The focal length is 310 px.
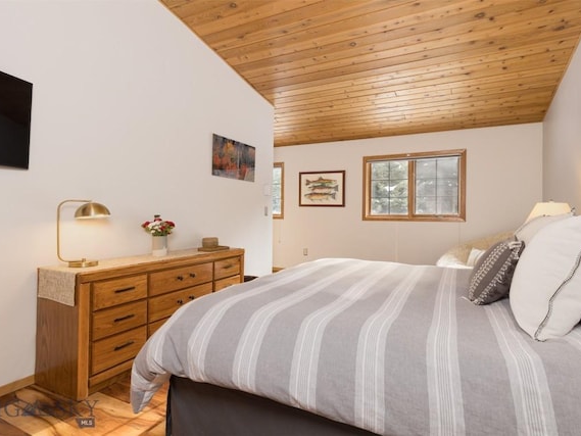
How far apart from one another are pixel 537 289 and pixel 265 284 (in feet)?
3.73

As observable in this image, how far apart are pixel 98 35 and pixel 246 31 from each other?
1.20m

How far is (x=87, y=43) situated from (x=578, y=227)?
295 centimetres

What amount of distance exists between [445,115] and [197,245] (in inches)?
137

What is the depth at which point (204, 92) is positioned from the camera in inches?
127

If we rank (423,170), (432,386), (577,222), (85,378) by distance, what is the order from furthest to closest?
1. (423,170)
2. (85,378)
3. (577,222)
4. (432,386)

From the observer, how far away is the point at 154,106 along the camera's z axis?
2739 mm

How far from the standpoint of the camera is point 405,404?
0.88 metres

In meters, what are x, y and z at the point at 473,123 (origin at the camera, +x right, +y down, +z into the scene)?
(2.48, -1.29, 4.15)

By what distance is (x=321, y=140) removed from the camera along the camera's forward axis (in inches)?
207

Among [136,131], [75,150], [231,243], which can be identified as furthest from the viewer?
[231,243]

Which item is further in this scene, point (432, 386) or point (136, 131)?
point (136, 131)

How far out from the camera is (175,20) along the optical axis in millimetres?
2892

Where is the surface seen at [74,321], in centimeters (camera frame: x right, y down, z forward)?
(-123, 59, 182)

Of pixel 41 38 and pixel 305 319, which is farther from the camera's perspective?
pixel 41 38

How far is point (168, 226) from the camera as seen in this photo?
2.61 metres

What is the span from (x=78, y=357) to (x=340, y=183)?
166 inches

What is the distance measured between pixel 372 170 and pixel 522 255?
13.0ft

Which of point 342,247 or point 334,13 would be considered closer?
point 334,13

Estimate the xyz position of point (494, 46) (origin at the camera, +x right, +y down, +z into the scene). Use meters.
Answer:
(1.78, -1.49, 2.66)

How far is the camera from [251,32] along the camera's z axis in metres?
2.87

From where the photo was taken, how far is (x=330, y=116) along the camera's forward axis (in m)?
4.33

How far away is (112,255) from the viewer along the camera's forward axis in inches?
96.5
